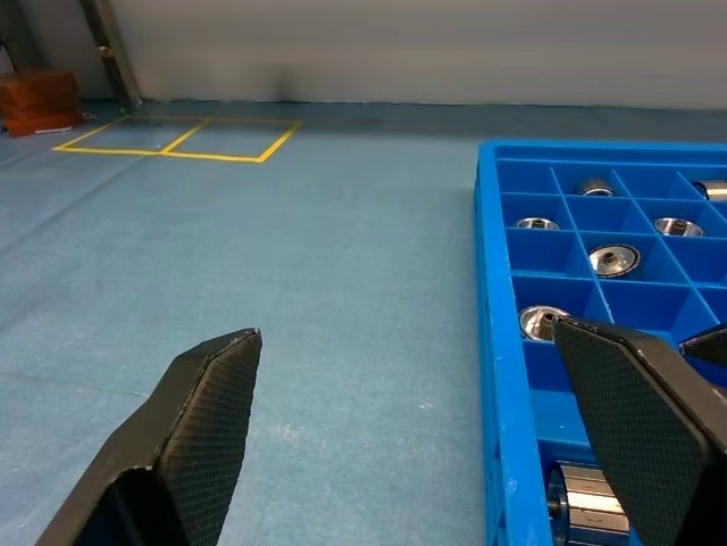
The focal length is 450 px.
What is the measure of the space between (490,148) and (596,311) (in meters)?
0.19

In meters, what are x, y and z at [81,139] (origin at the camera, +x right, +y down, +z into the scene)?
(-0.402, -0.198, 0.623)

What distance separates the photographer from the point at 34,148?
0.60 m

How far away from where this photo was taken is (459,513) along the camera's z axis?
19.5 cm

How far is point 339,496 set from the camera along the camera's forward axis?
0.20 m

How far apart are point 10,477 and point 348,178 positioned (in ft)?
1.20

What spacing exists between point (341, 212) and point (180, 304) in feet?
0.55

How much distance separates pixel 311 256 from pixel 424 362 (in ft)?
0.46

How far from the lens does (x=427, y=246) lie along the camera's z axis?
0.36 meters

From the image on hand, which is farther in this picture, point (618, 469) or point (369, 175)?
point (369, 175)

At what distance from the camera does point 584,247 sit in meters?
0.29

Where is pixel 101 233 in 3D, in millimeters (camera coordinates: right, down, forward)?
(-243, -42, 407)

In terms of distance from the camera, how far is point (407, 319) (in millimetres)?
297

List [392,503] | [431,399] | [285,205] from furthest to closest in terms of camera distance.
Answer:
[285,205] > [431,399] > [392,503]

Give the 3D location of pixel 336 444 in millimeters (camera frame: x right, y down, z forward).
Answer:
(-14, 83, 224)

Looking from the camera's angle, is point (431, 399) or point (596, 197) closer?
point (431, 399)

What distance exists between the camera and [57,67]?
0.76 meters

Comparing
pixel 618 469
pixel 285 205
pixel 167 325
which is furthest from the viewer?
pixel 285 205

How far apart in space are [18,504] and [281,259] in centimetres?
21.6

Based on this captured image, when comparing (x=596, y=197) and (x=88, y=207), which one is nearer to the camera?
(x=596, y=197)

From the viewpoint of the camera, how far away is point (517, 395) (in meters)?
0.17

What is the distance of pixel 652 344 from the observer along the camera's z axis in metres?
0.08

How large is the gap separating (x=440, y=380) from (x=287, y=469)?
9.6 cm
